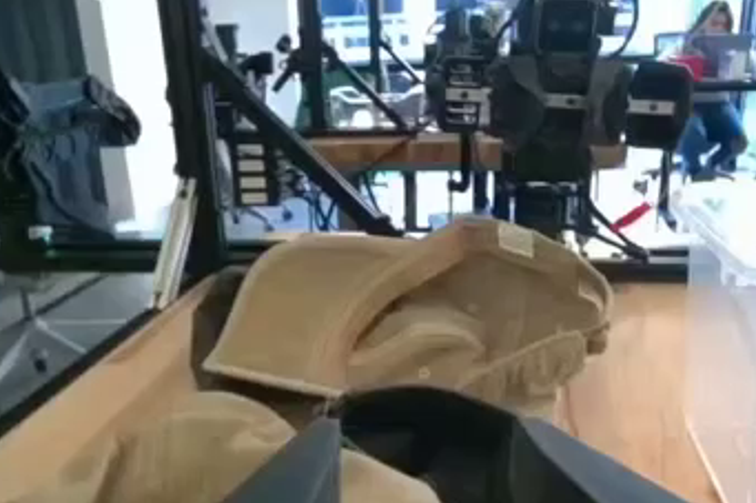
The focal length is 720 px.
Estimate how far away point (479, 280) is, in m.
0.550
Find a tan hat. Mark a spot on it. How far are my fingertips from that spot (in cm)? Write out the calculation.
Where the fingertips would meet: pixel (443, 464), depth ≈ 10.9 cm
Tan hat: pixel (466, 309), depth ≈ 55.5 cm
Forward = object depth − fingertip depth = 55.5 − 10.9 = 44.6 cm
Right of the fingertips ≈ 6.1 cm
Down from the fingertips ≈ -4.3 cm
Straight-line distance = √(forward² + right² + down²) = √(44.6² + 6.1² + (-4.3)²) = 45.2 cm
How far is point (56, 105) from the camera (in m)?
0.829
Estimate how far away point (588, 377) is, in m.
0.523
